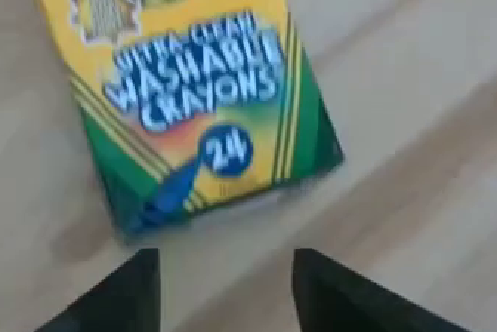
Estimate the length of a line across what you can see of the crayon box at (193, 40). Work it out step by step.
Actual size: about 7.0 cm
Edge pixels: (70, 83), (288, 7)
Size in the image = sqrt((288 - 70)^2 + (83 - 7)^2) = 231 px
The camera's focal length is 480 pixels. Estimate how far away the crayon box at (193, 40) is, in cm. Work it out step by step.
Distance = focal length * actual size / size in the image = 480 * 7.0 / 231 = 14.5 cm
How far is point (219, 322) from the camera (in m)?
0.17
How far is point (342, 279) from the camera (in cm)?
8.8
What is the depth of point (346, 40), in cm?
18.2
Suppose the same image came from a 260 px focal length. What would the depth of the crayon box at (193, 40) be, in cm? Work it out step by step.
Distance = focal length * actual size / size in the image = 260 * 7.0 / 231 = 7.9 cm
